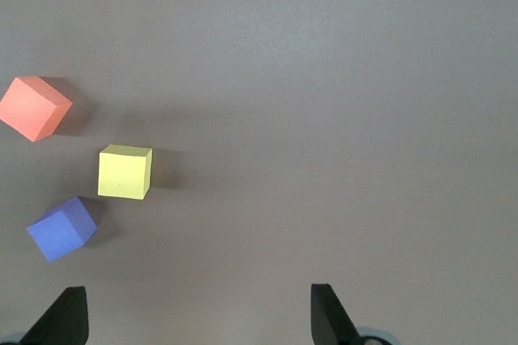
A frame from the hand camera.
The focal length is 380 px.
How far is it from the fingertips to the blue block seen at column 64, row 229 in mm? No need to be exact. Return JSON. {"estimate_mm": 423}
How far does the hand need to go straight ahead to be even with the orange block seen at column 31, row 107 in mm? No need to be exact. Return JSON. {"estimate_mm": 341}
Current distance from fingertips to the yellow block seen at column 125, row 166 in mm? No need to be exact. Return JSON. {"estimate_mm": 366}
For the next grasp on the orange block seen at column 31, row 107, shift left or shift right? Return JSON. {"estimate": "left"}
